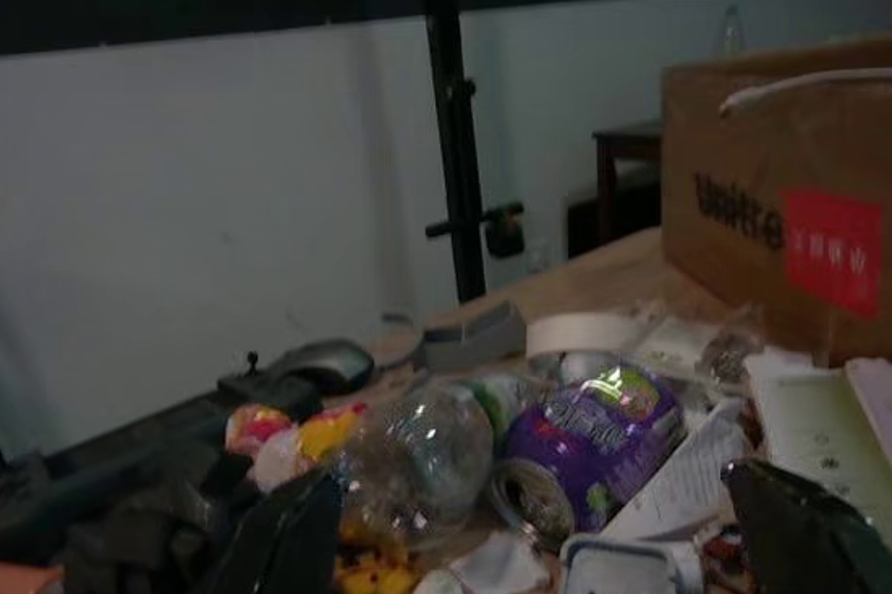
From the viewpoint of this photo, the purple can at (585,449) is 30.8 centimetres away.
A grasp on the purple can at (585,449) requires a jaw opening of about 6.1 centimetres.
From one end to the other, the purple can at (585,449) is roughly 10.3 centimetres.
